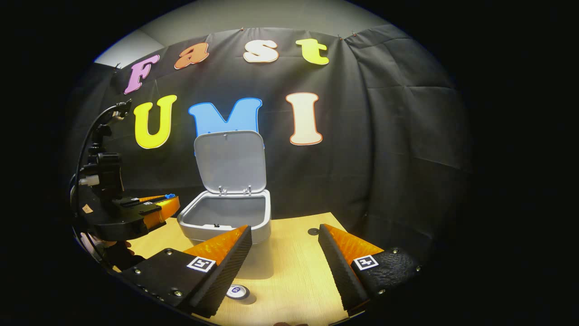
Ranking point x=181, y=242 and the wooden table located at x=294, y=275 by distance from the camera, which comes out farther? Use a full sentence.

Of point x=181, y=242 and the wooden table located at x=294, y=275, the camera is farther from point x=181, y=242.

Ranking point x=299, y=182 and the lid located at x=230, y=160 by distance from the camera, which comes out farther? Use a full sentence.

Of point x=299, y=182 and the lid located at x=230, y=160, the camera is farther from point x=299, y=182.

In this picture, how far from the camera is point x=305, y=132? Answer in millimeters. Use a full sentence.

Point x=305, y=132 lies at roughly 667 mm from the camera.

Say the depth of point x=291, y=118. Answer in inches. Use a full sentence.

The depth of point x=291, y=118 is 25.2 in.

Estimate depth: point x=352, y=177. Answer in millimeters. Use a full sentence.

The distance between the lens and point x=352, y=177 is 746 mm.

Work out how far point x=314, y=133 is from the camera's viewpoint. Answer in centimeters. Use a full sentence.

Point x=314, y=133 is at a depth of 67.6 cm.

